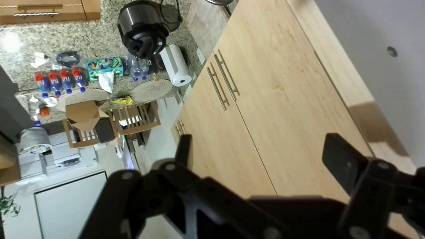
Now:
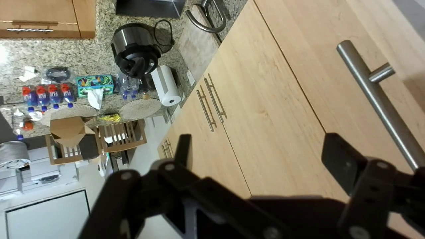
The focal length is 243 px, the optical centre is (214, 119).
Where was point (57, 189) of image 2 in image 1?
[80, 171]
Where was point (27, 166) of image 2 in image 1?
[49, 150]
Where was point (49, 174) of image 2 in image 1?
[70, 157]
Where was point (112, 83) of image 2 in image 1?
[121, 65]
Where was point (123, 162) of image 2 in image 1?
[139, 144]
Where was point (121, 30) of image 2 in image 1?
[126, 8]
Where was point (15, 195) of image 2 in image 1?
[41, 178]
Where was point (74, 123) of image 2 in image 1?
[88, 108]
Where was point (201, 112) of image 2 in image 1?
[212, 90]
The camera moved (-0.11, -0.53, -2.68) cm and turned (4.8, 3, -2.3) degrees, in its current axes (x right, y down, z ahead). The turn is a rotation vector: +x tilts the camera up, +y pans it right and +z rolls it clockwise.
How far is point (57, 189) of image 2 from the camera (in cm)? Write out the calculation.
In image 1: (80, 171)
Lens distortion: small
With the camera's turn undone = (80, 171) rotated by (-4.8, -3, 2.3) degrees = (57, 189)
Disparity in x = 57 − 57 = 0 px, too small to triangulate
Depth by eye ≈ 439.4 cm
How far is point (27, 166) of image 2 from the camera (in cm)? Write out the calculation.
In image 1: (49, 150)
Lens distortion: small
With the camera's turn undone = (49, 150) rotated by (-4.8, -3, 2.3) degrees = (26, 165)
Disparity in x = 26 − 27 = -1 px, too small to triangulate
Depth by eye ≈ 412.3 cm
